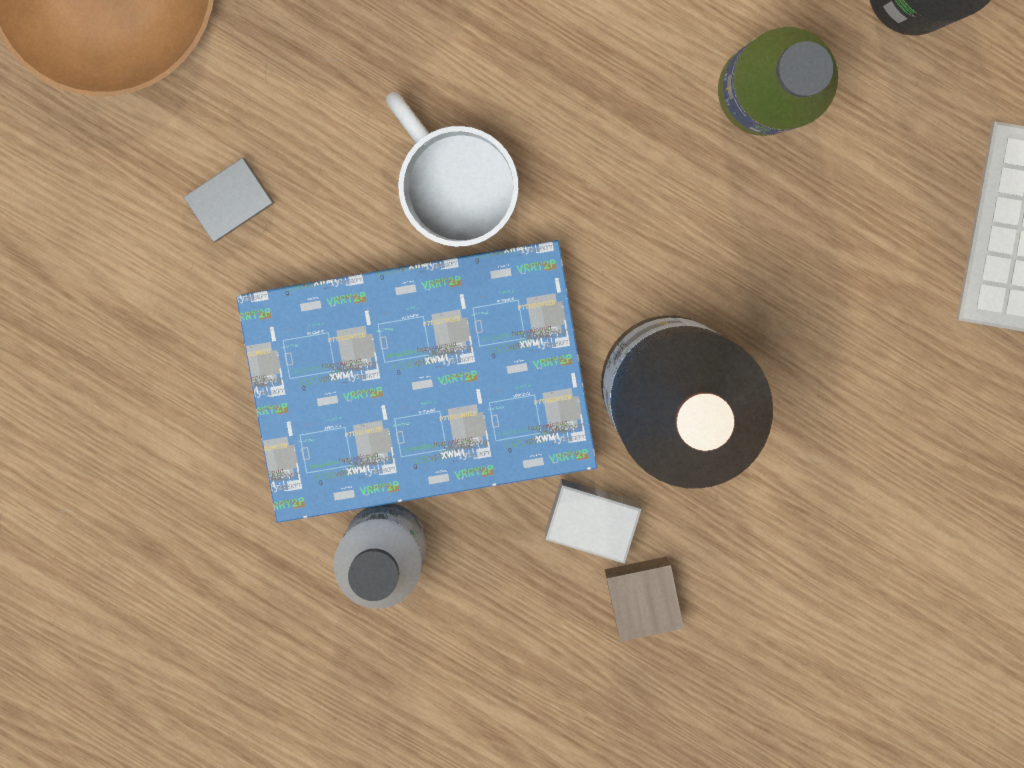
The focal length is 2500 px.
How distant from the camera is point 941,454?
1632mm

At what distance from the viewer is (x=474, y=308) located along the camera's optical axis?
1.564 meters

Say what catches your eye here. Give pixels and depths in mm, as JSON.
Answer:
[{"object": "bottle", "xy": [380, 556], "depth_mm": 1486}]

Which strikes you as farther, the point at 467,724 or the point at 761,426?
the point at 467,724

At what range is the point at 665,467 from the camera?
138.2 centimetres

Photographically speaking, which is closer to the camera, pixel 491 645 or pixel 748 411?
pixel 748 411

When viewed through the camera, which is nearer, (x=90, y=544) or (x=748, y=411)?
(x=748, y=411)

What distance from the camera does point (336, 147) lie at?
161.8 centimetres

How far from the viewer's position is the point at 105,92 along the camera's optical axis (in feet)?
5.190

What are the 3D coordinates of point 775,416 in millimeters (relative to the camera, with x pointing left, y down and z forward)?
(-172, 21, 1630)

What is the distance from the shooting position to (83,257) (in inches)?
63.90

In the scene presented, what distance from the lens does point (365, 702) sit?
164.3cm

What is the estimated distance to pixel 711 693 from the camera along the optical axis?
1.643 metres

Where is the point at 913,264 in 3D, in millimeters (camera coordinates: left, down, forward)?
(-261, -78, 1624)

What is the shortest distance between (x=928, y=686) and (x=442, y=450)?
36.2 centimetres

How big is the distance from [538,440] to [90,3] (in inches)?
15.90

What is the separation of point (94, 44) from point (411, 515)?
0.366 meters

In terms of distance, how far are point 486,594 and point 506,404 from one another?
0.144 m
